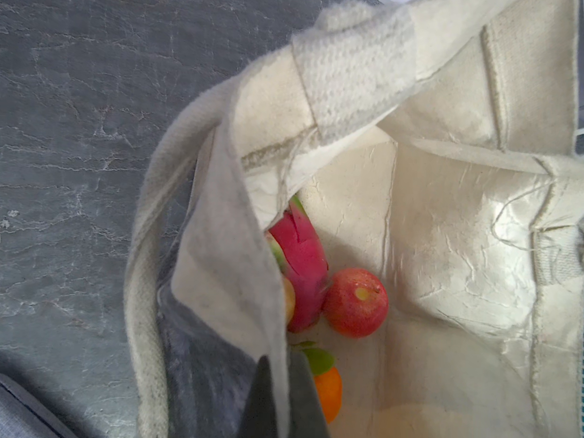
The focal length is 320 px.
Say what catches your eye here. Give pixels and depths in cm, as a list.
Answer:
- grocery bag [454, 234]: 28.9 cm
- dragon fruit [299, 258]: 26.9 cm
- apple [356, 302]: 30.3 cm
- orange [329, 392]: 28.1 cm

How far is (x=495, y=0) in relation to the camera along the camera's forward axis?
10.1cm

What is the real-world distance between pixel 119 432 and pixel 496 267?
0.341m

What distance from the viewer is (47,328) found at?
10.25 inches

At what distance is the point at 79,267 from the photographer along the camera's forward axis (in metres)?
0.273

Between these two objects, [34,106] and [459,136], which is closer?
[459,136]

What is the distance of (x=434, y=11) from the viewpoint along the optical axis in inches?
3.54

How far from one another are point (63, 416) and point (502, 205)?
37.7cm

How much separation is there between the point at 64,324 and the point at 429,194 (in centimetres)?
33.8

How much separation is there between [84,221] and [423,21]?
0.980 ft

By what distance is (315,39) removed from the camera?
84 mm

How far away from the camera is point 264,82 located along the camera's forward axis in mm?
83

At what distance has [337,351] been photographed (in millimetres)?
329

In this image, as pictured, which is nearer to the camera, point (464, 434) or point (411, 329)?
point (464, 434)

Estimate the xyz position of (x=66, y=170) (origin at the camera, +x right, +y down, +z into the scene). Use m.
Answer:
(-0.205, -0.041, 0.275)

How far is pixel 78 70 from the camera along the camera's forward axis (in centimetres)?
28.5

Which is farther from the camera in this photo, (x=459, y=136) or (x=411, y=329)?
(x=411, y=329)

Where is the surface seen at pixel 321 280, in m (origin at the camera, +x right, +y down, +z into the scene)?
(0.025, 0.049, 0.285)
